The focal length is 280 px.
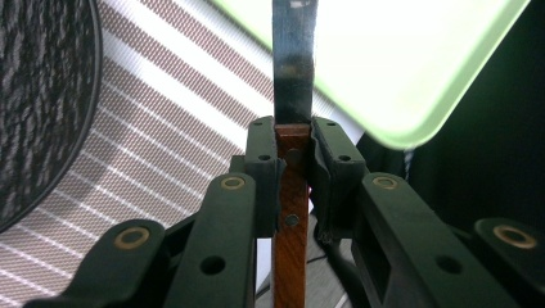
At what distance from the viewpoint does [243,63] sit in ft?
0.54

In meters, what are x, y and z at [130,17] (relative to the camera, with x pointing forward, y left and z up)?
(0.148, 0.076, 0.073)

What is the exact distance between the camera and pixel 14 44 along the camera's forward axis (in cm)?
12.8

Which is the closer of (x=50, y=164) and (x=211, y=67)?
(x=50, y=164)

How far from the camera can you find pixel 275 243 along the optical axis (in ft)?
0.35

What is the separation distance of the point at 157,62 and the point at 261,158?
0.11 m

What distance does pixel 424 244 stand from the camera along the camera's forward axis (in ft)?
0.18

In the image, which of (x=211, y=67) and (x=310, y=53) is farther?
(x=211, y=67)

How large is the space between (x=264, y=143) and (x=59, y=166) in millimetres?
106

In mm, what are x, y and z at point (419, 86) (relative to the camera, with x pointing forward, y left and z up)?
(194, -103, 47)

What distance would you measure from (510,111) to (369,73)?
0.13 metres

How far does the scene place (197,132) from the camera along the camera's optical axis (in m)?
0.16

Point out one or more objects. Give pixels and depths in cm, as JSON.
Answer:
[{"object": "tray", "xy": [413, 71], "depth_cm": 19.1}, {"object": "steel blade", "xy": [293, 66], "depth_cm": 9.3}, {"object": "plate", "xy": [40, 108], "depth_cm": 13.0}]

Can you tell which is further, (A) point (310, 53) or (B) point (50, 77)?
(B) point (50, 77)

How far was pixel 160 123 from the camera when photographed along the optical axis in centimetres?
15.8

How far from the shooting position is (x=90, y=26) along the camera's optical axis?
0.412 feet

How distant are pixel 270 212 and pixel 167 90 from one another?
4.28 inches

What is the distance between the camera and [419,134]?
19.1 cm
